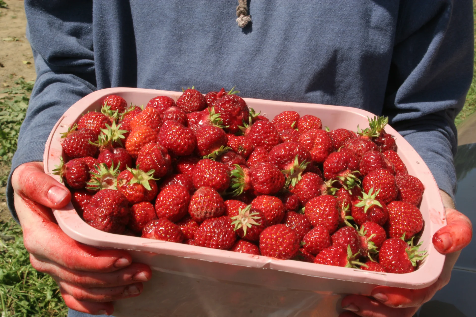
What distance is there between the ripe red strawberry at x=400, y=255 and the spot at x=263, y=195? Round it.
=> 5 inches
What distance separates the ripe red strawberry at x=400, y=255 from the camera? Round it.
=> 16 inches
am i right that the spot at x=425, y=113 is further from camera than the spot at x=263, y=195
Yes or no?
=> yes
